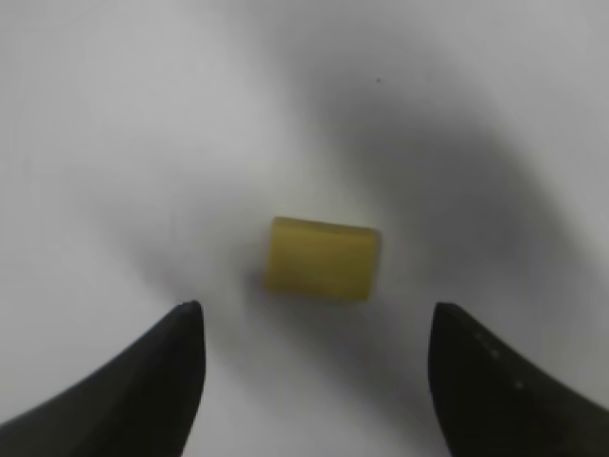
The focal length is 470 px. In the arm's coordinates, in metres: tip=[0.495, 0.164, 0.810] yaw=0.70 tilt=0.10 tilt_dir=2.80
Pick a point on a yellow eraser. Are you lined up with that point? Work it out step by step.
Yellow eraser: at (322, 259)
Going straight down, the gripper lands at: (318, 297)
Gap right in the picture: about 0.001 m
Gap up in the picture: about 0.017 m
Picture right, in the arm's axes = (cos(yaw), sin(yaw)) = (cos(0.70), sin(0.70)) = (0.765, 0.644)
Picture up, in the arm's axes = (-sin(yaw), cos(yaw)) = (-0.644, 0.765)
Move = gap right * picture right + gap up * picture up = 0.001 * (0.765, 0.644) + 0.017 * (-0.644, 0.765) = (-0.010, 0.014) m
Target = tip + move = (0.495, 0.164) + (-0.010, 0.014) = (0.485, 0.178) m
Distance to move = sqrt((-0.010)^2 + 0.014^2) = 0.017 m
Lined up (within 0.02 m)? 0.017 < 0.02, so yes
